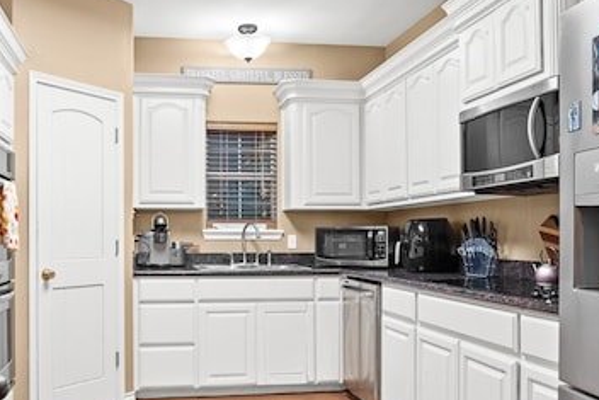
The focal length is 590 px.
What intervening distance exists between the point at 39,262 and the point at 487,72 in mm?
2562

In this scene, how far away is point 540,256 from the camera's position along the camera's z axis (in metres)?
3.29

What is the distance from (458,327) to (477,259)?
847 mm

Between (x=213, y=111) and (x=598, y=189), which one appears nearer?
(x=598, y=189)

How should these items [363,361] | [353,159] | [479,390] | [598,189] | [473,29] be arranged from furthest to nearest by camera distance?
[353,159] → [363,361] → [473,29] → [479,390] → [598,189]

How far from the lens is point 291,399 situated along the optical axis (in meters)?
4.05

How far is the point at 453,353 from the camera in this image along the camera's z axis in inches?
109

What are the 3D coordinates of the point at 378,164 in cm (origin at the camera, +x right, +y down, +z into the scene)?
(56, -25, 449)

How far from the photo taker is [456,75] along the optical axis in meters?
3.48

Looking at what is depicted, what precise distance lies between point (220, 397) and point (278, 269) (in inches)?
38.9

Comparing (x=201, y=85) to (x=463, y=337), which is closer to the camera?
(x=463, y=337)

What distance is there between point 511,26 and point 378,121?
5.73 feet

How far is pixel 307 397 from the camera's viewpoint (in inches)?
162

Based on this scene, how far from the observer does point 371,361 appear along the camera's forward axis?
3677 millimetres

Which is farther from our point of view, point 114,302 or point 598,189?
point 114,302

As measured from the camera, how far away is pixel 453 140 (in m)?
3.49

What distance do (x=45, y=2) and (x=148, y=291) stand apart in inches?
75.6

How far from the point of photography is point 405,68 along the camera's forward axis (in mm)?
4058

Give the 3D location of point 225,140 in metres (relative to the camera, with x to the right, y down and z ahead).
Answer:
(-0.62, -0.49, 4.90)

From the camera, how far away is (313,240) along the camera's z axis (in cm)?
494

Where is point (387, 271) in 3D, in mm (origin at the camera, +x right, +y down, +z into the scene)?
(592, 501, 4175)

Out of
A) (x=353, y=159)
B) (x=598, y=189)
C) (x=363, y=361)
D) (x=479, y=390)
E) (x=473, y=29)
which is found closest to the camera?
(x=598, y=189)

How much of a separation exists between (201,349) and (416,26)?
290 centimetres
